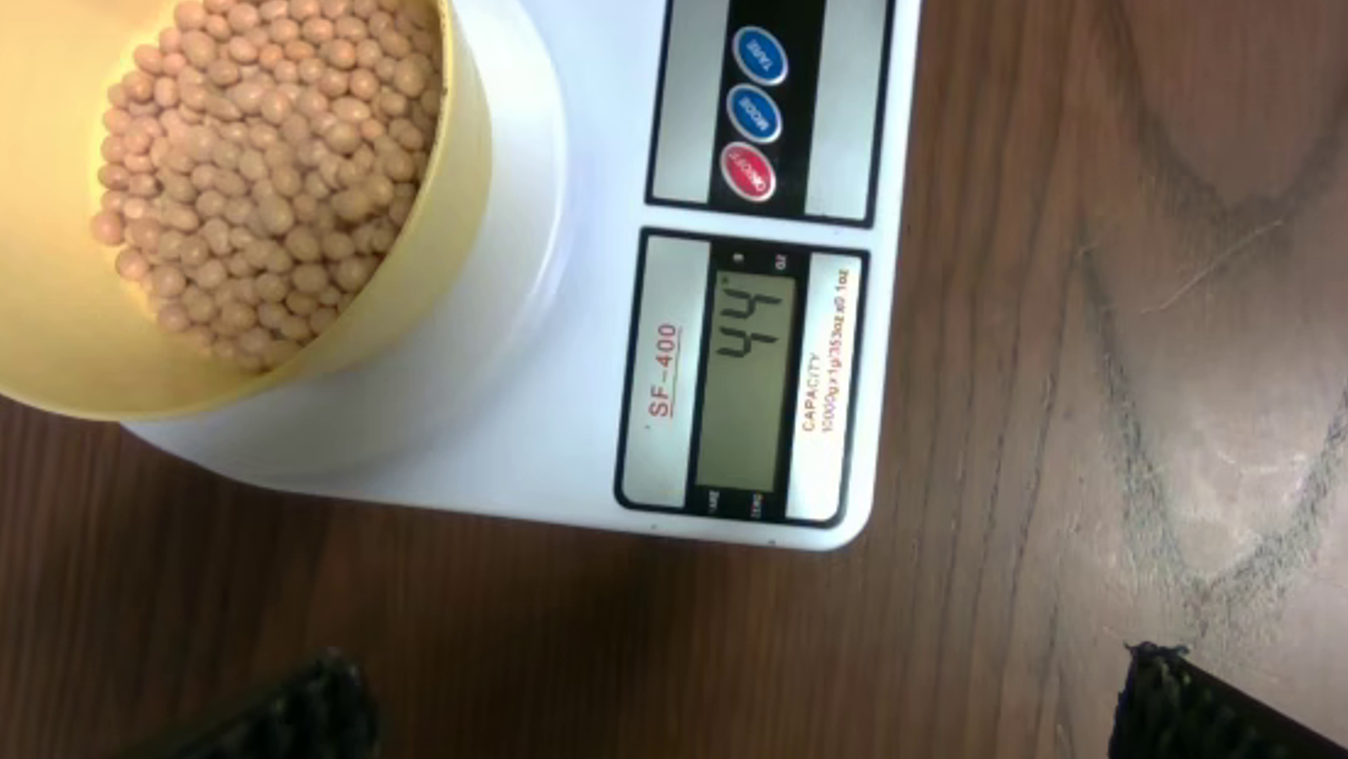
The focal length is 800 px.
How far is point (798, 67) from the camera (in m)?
0.20
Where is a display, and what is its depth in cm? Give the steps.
Location: (754, 297)
Edges: (734, 487), (757, 275)
Size in pixels = sqrt((757 - 734)**2 + (487 - 275)**2) = 213 px
Real size ~ 5.2 cm
Distance = focal length * real size / size in pixels = 800 * 5.2 / 213 = 19.5 cm
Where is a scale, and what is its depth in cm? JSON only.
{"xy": [629, 388], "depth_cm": 19.5}
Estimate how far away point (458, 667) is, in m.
0.21
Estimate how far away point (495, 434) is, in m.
0.20
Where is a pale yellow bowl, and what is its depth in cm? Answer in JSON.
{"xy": [69, 348], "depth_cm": 15.6}
